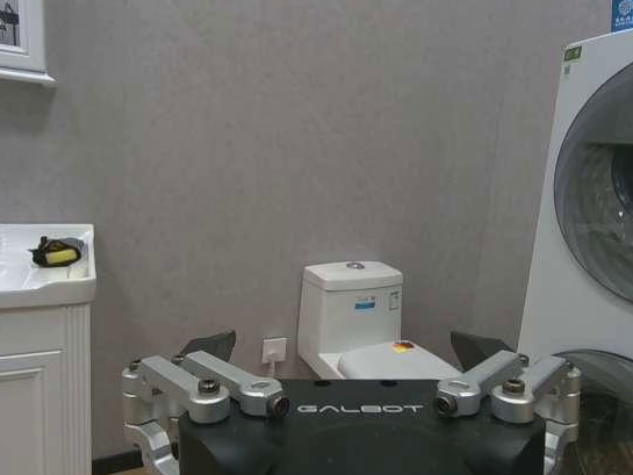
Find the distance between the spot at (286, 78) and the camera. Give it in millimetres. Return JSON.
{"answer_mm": 1076}
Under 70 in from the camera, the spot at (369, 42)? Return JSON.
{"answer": true}
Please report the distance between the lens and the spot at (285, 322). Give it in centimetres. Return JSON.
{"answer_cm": 121.4}
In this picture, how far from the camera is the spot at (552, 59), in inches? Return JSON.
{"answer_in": 49.6}
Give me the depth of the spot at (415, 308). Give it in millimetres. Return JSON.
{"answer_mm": 1453}
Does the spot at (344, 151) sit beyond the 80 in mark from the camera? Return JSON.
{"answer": false}
